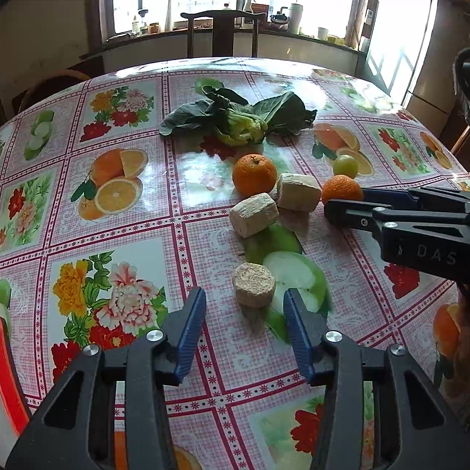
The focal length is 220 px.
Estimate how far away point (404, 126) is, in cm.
27.9
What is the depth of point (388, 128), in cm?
26.5
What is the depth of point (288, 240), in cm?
15.6
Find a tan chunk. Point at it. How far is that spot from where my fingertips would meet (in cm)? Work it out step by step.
Where the fingertips would meet: pixel (243, 295), depth ≈ 13.1 cm
Tan chunk: pixel (254, 284), depth ≈ 11.6 cm
Forward = object depth − fingertip depth = 11.6 − 13.1 = -1.5 cm
Right of the fingertips ≈ 0.6 cm
Down from the fingertips ≈ -1.0 cm
Distance = √(forward² + right² + down²) = √((-1.5)² + 0.6² + (-1.0)²) = 1.9 cm
